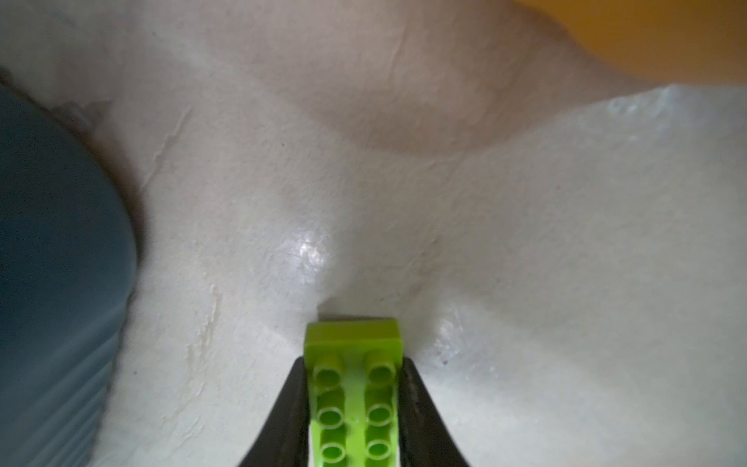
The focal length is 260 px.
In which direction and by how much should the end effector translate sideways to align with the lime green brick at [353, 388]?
Left 0.3 centimetres.
